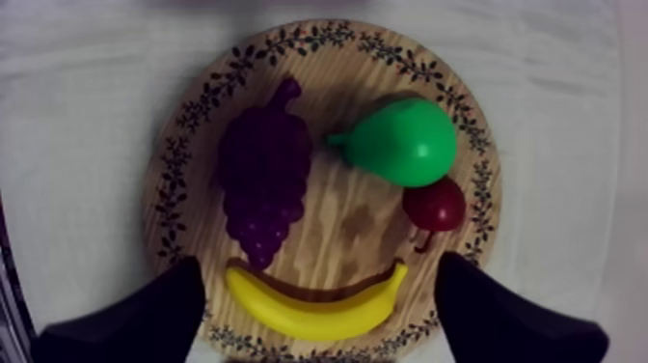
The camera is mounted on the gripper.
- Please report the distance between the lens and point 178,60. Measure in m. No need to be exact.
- about 0.24m
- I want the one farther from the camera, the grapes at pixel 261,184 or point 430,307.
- point 430,307
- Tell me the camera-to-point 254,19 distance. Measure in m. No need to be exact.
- about 0.25m
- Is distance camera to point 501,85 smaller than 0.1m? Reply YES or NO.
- NO
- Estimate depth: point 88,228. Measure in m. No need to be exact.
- about 0.25m
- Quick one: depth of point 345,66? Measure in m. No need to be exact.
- about 0.27m
